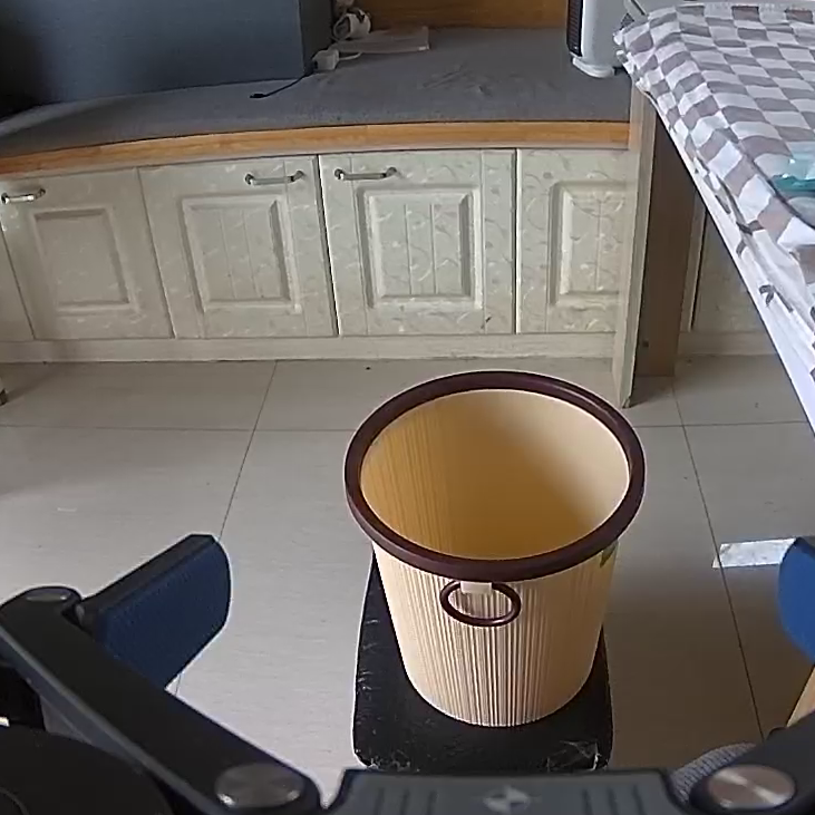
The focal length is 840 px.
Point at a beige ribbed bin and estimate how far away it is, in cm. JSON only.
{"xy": [496, 572], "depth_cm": 58.1}
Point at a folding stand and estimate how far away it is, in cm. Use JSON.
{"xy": [483, 740], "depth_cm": 73.1}
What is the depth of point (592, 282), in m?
1.562
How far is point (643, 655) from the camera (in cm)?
108.9
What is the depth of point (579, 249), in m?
1.519
